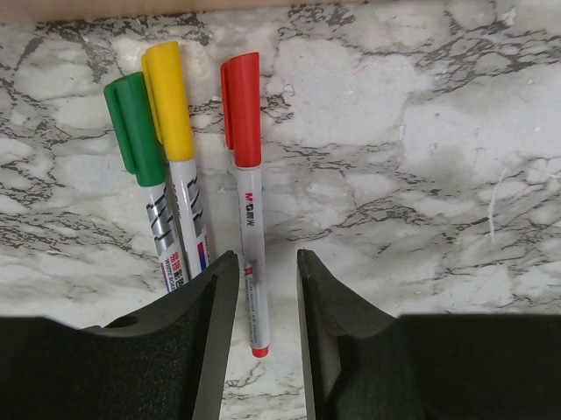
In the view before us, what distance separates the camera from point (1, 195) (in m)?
0.139

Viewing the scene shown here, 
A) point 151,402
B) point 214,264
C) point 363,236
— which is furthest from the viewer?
point 363,236

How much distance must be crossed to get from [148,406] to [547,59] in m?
0.187

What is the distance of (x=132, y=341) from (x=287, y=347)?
0.156 meters

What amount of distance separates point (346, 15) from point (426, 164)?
0.235ft

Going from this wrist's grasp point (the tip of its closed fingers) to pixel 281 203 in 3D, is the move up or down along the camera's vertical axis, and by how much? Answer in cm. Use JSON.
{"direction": "up", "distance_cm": 2.4}

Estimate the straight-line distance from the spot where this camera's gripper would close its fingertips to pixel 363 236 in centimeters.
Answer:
4.9

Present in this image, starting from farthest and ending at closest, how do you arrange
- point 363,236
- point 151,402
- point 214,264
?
point 363,236
point 214,264
point 151,402

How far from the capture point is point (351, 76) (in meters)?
0.137

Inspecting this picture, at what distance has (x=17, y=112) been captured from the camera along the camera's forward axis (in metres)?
0.128

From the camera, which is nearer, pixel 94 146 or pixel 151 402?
pixel 151 402

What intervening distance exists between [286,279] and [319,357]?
0.096m

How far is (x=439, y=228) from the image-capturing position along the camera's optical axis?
0.169 meters

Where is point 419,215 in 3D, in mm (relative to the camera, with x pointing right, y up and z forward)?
(65, 0, 165)

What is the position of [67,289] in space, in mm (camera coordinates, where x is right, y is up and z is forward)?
(-101, -35, 159)

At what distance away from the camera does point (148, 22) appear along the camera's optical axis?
12.2cm

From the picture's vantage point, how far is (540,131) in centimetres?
15.5

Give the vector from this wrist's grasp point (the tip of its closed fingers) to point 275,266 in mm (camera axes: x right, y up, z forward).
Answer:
(3, -7, 18)

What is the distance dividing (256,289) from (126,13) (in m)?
0.119

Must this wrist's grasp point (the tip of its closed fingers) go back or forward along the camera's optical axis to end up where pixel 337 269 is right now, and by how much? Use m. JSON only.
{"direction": "forward", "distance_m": 0.023}

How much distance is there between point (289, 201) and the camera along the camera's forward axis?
0.508ft

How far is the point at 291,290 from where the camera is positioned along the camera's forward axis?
0.173m

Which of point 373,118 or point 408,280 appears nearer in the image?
point 373,118

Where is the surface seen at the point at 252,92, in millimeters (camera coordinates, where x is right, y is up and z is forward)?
(-12, 45, 126)

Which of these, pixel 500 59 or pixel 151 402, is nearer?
pixel 151 402

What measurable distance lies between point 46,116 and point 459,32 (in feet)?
0.540

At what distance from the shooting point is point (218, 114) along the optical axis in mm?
137
